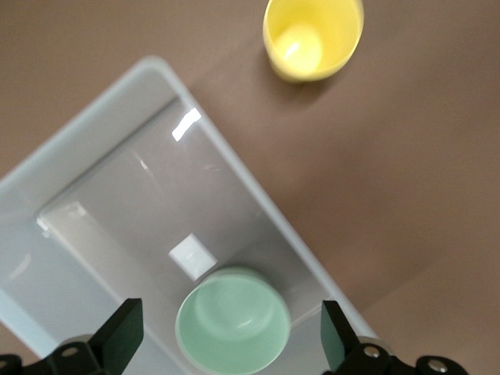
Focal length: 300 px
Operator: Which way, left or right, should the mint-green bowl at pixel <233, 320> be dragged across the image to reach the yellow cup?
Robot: Right.
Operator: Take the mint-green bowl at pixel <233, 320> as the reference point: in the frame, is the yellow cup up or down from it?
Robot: Up.
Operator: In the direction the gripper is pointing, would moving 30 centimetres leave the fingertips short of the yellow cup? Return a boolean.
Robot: False
